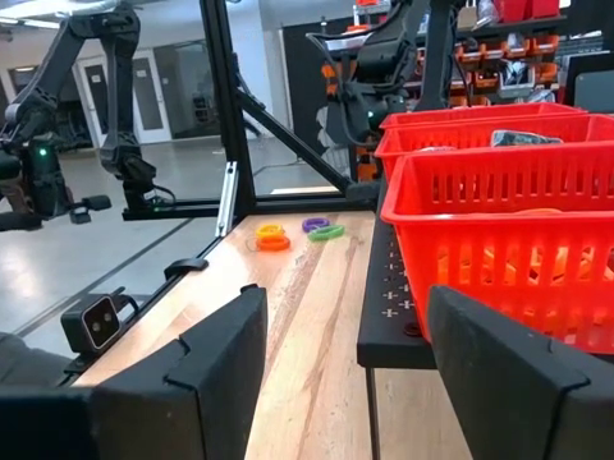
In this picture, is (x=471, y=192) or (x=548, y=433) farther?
(x=471, y=192)

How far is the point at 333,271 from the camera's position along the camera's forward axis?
0.569m

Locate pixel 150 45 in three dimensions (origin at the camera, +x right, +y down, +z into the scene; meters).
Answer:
(-1.629, -1.920, 4.331)

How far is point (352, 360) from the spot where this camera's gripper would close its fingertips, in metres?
0.301

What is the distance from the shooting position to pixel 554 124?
309 mm

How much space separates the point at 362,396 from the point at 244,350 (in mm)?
293

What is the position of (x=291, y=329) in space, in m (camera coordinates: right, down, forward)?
(-0.017, 0.107, 0.449)

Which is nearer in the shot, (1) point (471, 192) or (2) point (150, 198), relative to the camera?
(1) point (471, 192)

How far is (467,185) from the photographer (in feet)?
0.781

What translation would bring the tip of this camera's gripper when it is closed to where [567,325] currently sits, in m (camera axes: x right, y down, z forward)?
(0.091, 0.018, 0.052)

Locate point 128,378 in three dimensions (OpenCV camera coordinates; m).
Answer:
(-0.026, 0.022, 0.061)

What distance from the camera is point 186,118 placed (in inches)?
177.38

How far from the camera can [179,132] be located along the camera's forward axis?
4545 mm

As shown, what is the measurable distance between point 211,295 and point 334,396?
0.817 ft

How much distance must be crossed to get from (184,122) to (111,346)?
4.401 meters

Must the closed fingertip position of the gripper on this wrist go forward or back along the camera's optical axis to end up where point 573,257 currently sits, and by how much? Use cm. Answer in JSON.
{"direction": "forward", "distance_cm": 4.1}

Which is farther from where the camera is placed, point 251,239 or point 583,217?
point 251,239

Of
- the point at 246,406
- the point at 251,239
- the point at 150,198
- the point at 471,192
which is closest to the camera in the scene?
the point at 246,406

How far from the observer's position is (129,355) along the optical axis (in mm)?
436

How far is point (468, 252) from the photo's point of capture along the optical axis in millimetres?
157

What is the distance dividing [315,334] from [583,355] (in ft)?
1.249

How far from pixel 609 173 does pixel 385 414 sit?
8.89 inches

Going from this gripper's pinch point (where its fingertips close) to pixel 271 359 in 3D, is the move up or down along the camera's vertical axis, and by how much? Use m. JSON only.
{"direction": "down", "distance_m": 0.107}

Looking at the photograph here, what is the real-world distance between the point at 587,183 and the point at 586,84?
7.016 ft

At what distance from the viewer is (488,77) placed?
2205 mm

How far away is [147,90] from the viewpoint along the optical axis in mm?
4453

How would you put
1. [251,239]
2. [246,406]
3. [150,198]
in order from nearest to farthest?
1. [246,406]
2. [251,239]
3. [150,198]
